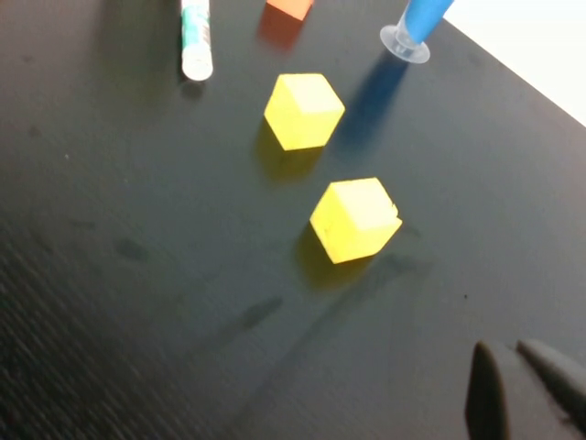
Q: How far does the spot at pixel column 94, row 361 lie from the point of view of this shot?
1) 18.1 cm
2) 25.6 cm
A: 2) 25.6 cm
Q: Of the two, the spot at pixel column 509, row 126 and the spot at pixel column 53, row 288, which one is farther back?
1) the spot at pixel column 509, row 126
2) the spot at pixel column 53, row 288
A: 1) the spot at pixel column 509, row 126
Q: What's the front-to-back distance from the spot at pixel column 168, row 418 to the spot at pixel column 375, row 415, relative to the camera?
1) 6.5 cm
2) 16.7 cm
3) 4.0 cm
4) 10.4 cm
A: 3) 4.0 cm
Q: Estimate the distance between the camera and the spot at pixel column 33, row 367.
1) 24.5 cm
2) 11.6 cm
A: 1) 24.5 cm
